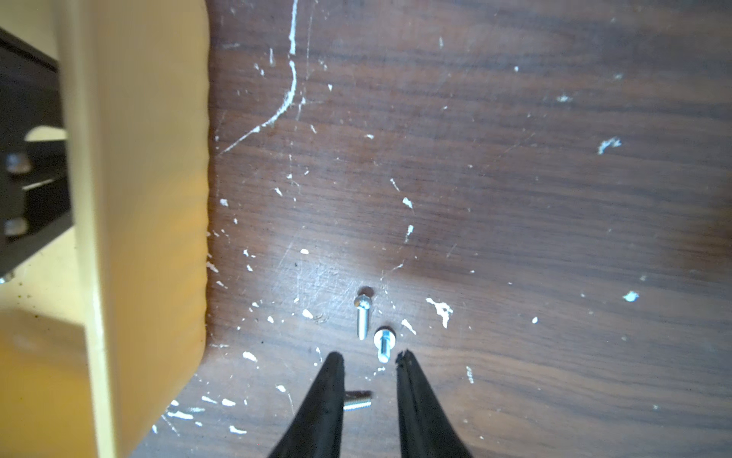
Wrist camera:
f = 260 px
**At what distance from the camera does point (275, 150) appear, in centimeters?**
12.9

**In this photo, does point (560, 54) lie less than 5cm from the point the shot was taken from? Reply YES or NO.**
NO.

**How far off is point (352, 224) from whoever took this picture, in centimeters?**
13.4

**What's the camera's distance to point (328, 208), in centimeters?**
13.3

**What's the depth of point (564, 289) in this frame, in centimeters?**
13.1

**Are the camera and point (578, 50) separated by more than 20cm? Reply YES or NO.**
NO.

**What's the distance to point (630, 23) from the camera position, in centimeters?**
10.7

